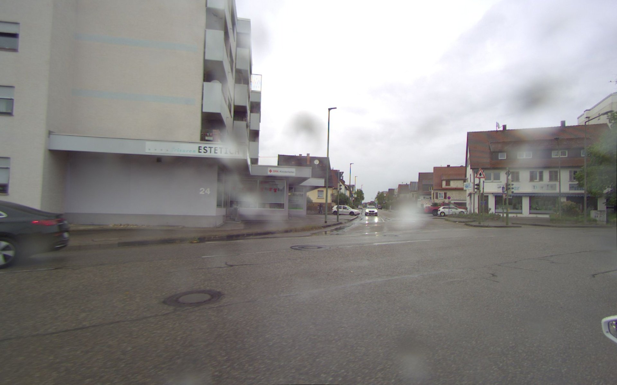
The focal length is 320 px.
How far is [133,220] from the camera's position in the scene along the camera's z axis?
52.5 ft

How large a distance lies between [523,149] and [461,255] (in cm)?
4434

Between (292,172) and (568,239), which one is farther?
(292,172)

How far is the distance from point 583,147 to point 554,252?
35927mm

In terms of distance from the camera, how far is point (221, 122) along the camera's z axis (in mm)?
19836

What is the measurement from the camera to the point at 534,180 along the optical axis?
4268cm

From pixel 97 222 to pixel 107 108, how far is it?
1110 cm

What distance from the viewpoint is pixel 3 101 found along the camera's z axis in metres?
14.0

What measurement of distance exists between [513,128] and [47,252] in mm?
56113

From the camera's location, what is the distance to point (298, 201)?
32.2 m

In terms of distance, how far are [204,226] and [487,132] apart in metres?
47.6

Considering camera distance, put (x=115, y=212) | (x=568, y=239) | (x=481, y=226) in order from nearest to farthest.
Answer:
(x=568, y=239), (x=115, y=212), (x=481, y=226)

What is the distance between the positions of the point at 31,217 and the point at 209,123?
13733 mm

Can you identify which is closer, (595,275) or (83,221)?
(595,275)

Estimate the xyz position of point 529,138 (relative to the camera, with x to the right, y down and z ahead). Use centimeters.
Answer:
(3154, -775, 4557)

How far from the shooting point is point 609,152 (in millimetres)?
33512

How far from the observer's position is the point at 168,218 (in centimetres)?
1629

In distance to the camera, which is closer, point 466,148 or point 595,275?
point 595,275

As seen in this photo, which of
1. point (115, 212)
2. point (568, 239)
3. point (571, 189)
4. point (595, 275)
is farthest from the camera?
point (571, 189)

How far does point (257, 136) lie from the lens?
34.5m

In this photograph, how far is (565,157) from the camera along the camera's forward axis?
41867 mm

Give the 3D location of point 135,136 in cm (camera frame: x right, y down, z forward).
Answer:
(-815, -262, 1472)

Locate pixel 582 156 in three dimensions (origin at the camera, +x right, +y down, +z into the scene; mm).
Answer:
(35305, -4795, 41169)
